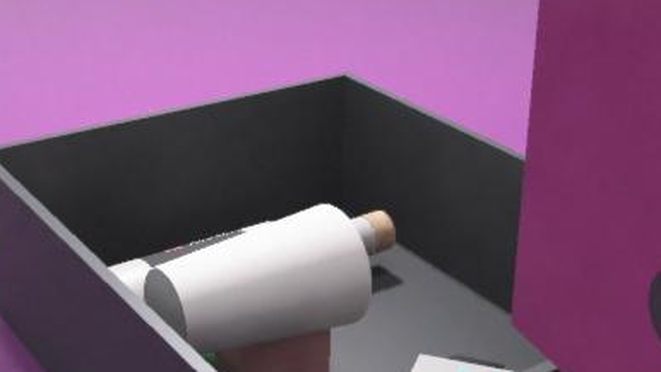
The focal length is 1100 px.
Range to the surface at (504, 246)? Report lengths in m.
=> About 0.761 metres.
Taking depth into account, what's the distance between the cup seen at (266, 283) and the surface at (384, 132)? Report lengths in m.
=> My estimate is 0.275 metres.
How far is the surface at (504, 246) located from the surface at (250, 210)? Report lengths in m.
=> About 0.215 metres, straight-line.
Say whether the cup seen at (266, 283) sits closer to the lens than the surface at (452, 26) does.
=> Yes
